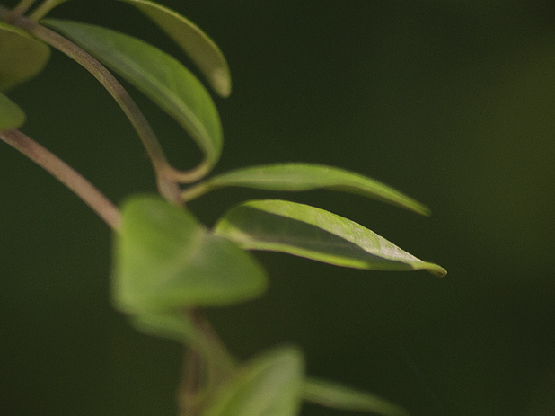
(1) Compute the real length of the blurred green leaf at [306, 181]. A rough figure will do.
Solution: 1 inch
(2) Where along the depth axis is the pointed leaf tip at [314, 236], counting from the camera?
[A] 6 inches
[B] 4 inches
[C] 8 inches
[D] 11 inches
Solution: [B] 4 inches
